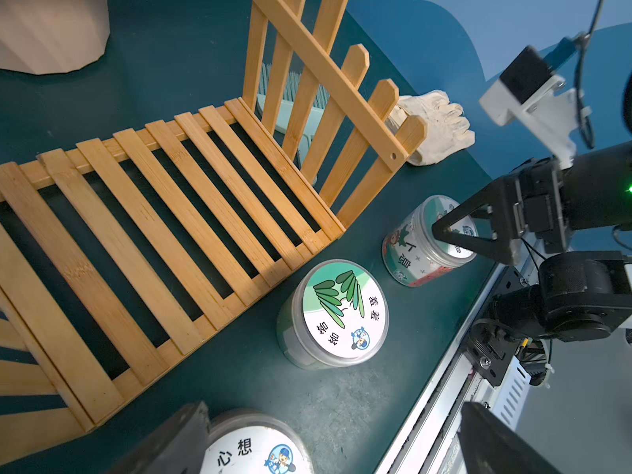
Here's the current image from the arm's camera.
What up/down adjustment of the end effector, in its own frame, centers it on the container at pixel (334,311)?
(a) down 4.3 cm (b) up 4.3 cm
a
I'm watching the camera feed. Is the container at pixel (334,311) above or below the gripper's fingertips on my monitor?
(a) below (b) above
b
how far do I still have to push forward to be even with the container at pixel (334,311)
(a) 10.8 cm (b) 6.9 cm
a
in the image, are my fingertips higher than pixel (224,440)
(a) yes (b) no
a
